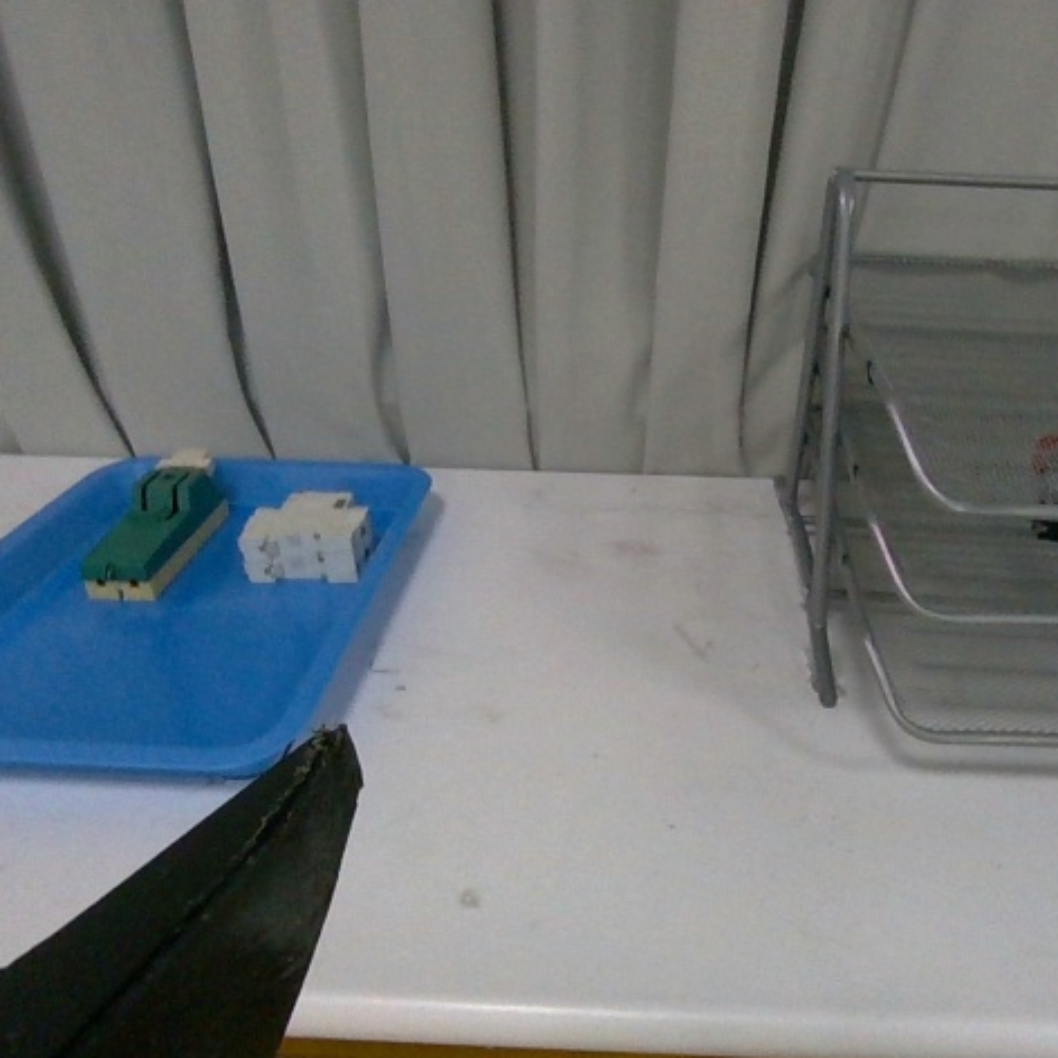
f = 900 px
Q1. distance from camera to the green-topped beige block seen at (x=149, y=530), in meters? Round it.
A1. 0.61 m.

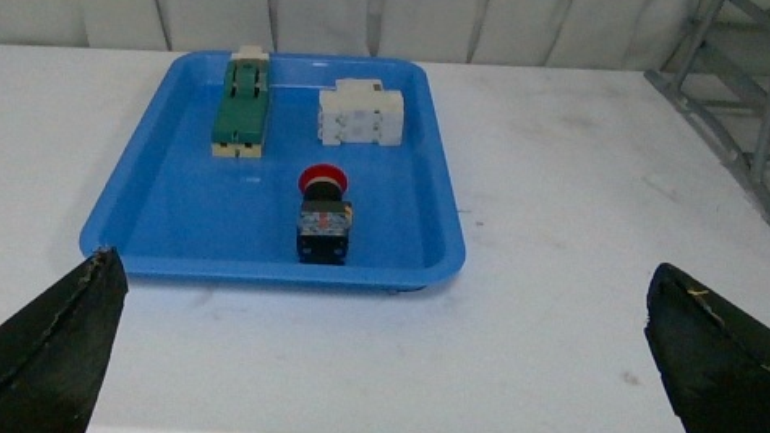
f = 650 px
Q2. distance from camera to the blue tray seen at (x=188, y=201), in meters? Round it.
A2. 0.53 m.

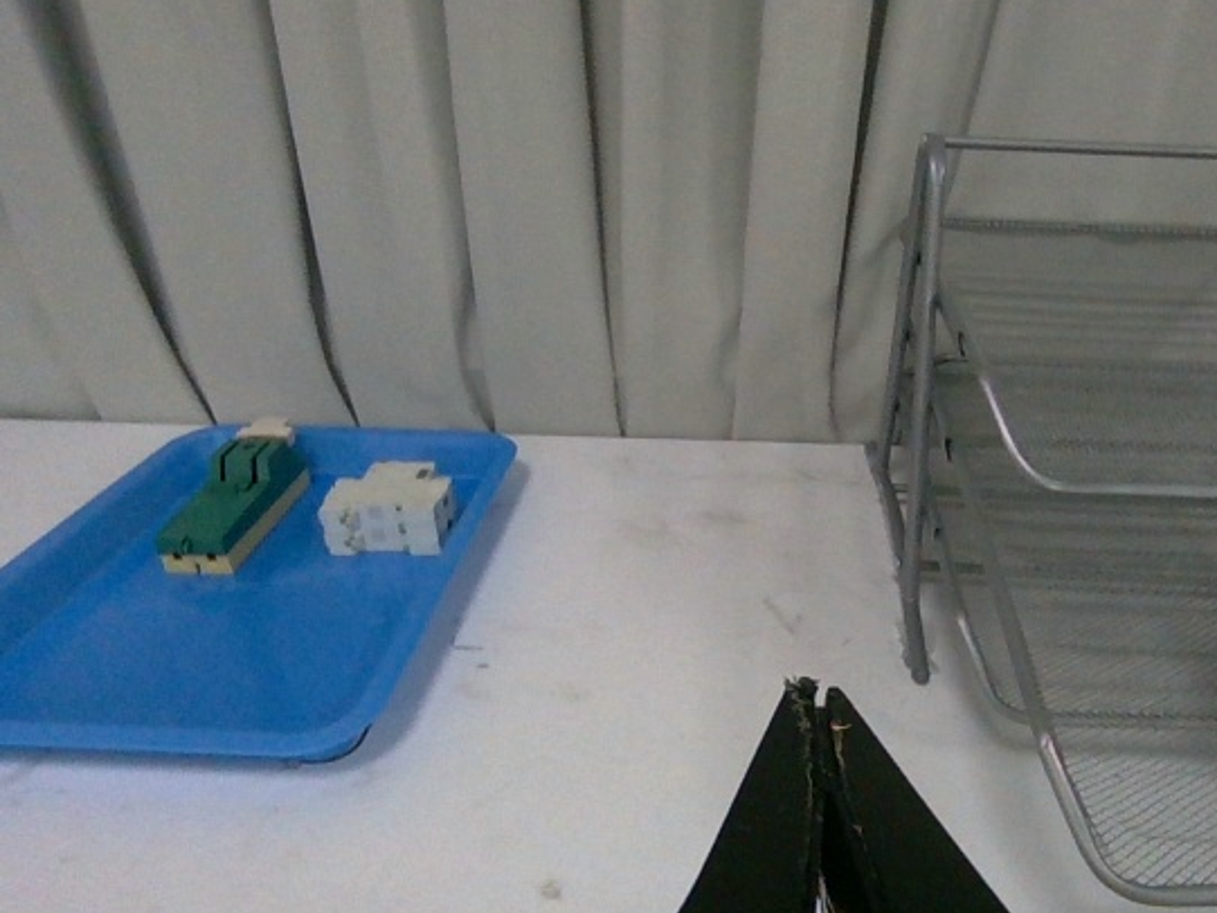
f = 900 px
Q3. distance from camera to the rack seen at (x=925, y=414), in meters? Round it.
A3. 0.50 m.

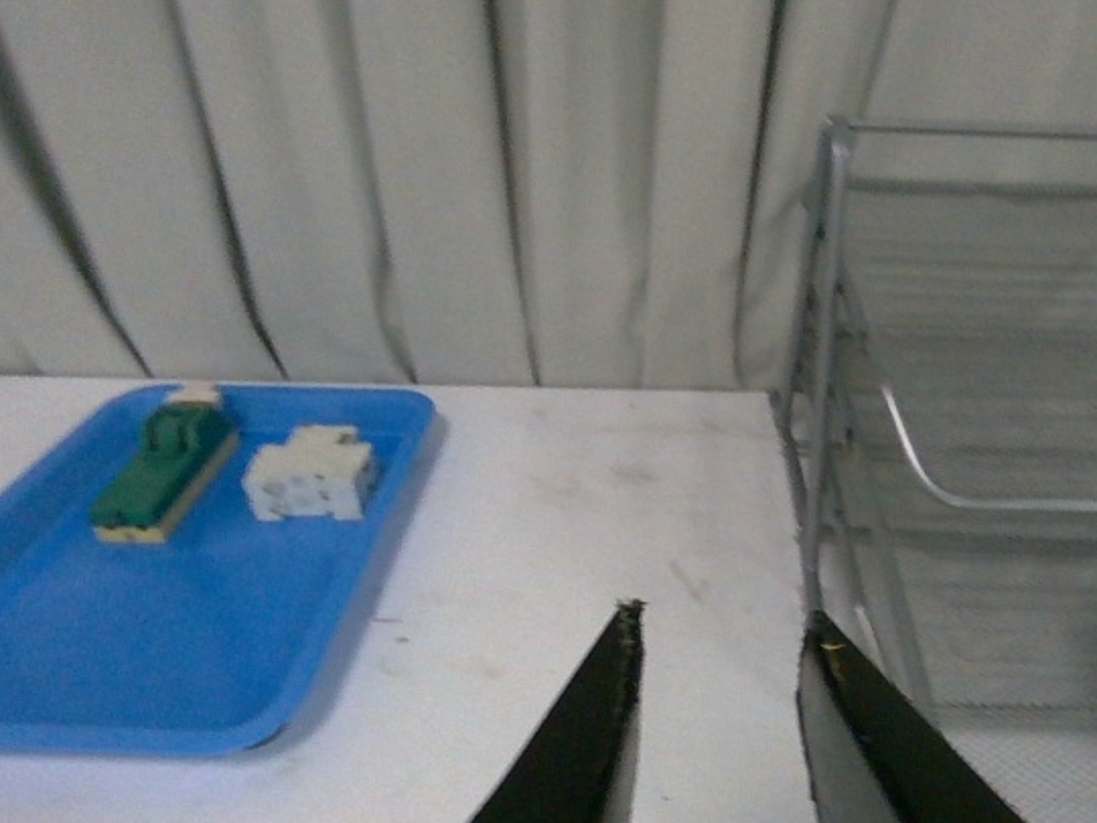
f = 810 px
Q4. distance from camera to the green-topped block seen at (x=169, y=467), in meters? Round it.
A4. 0.57 m.

